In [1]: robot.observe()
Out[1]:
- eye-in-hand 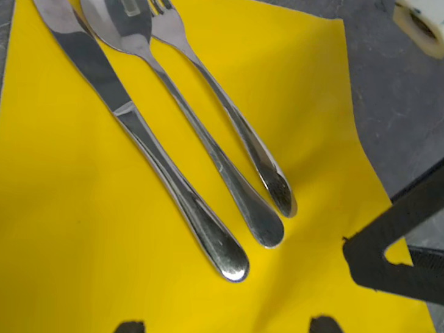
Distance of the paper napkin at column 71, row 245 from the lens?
It's roughly 18.4 cm from the lens.
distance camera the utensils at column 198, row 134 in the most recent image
Estimated at 21.7 cm.
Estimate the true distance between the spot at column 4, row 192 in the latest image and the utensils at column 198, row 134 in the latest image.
Best guess: 9.3 cm.
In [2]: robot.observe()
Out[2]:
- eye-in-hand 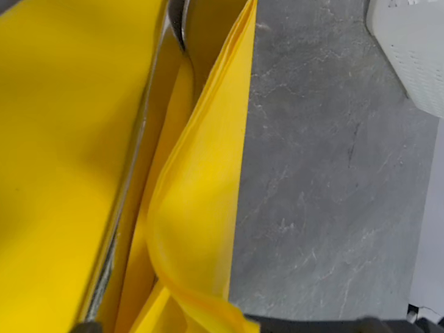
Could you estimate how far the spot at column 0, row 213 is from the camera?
It's roughly 11.7 cm from the lens.
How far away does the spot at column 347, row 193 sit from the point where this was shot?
It's 34.0 cm away.
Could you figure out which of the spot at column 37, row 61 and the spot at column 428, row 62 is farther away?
The spot at column 428, row 62, it's more distant.
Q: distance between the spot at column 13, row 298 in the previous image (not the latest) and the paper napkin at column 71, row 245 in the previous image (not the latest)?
It comes to 2.7 cm.
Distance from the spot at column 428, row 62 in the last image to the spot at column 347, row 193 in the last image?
About 11.2 cm.
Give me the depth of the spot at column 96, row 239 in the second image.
Looks like 14.5 cm.
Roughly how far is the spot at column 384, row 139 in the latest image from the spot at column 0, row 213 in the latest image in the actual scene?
I'd say 35.5 cm.
